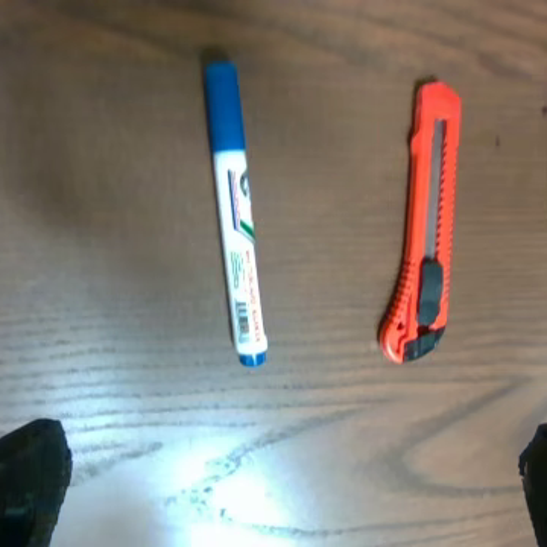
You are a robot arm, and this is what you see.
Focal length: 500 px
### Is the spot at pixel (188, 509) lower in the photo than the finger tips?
Yes.

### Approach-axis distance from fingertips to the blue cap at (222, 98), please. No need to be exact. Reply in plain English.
The gripper's remaining advance to be level with the blue cap at (222, 98) is 6 inches.

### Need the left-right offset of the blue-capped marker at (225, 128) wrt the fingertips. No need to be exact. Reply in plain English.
For the fingers to line up with the blue-capped marker, the hand should shift 1 inch to the left.

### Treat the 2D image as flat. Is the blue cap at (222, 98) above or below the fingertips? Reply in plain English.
The blue cap at (222, 98) appears above the fingertips in the 2D image.

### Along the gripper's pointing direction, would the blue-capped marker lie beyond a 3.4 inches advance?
yes

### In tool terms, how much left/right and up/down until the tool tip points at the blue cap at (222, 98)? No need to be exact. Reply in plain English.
Aligning the claw with the blue cap at (222, 98) in the gripper frame takes 1 inch to the left and 2 inches up.

